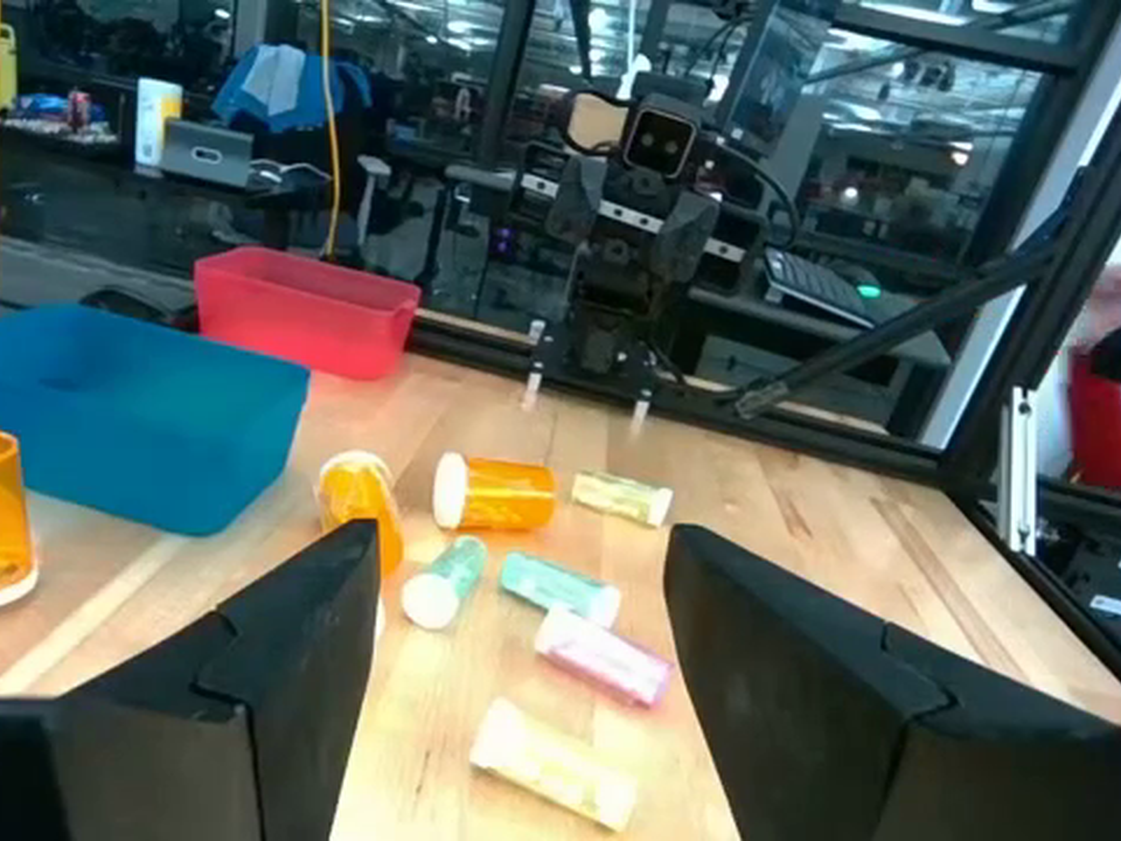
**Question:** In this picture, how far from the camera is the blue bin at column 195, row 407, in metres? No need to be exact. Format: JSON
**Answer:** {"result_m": 0.51}

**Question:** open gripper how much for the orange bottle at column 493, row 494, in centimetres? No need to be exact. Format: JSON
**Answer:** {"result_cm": 4}

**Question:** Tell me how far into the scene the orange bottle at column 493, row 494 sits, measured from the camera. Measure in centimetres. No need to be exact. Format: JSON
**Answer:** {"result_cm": 46}

